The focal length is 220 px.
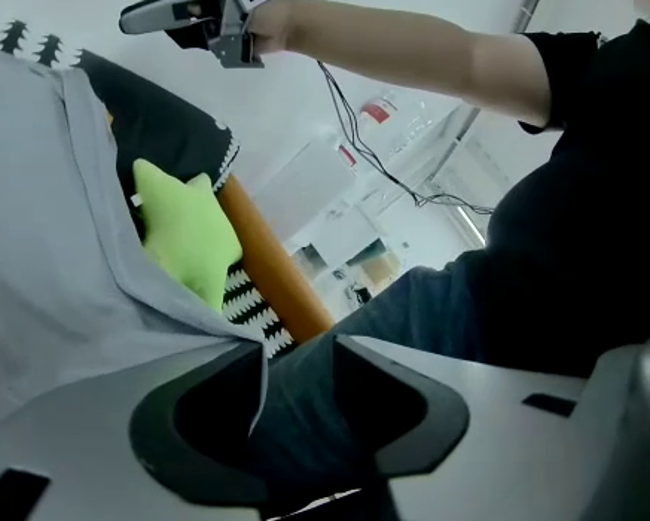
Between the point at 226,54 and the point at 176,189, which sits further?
the point at 176,189

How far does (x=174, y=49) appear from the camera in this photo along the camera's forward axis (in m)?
0.27

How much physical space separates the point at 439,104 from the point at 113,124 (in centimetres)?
208.3

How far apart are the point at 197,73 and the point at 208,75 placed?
0.03 m

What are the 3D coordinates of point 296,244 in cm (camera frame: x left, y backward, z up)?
(13.8, -109.4, 7.5)

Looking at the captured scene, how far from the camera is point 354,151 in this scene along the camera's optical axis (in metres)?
0.92

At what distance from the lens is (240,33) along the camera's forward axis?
0.532 feet

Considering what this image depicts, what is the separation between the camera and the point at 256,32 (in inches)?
6.73

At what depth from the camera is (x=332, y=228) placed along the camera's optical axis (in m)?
2.08

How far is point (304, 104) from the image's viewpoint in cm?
67.7

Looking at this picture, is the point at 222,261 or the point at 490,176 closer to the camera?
the point at 222,261

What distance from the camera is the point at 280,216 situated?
96.6cm

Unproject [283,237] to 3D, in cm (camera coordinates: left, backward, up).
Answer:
(18.3, -97.2, 10.0)

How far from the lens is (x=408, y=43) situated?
0.556ft

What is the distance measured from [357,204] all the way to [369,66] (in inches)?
72.76

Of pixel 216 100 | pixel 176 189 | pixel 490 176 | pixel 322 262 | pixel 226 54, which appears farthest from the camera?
pixel 490 176

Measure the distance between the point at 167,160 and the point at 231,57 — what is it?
0.33 metres

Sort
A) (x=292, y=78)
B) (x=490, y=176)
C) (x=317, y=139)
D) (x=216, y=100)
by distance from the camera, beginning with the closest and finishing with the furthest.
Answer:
(x=216, y=100) → (x=292, y=78) → (x=317, y=139) → (x=490, y=176)

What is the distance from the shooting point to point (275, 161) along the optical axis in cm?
87.3

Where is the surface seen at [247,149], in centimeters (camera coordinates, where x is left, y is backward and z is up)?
(26.9, -69.9, 39.0)

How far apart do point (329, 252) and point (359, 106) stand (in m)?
1.39

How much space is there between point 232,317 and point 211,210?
0.857 ft

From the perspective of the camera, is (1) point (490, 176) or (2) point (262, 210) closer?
(2) point (262, 210)
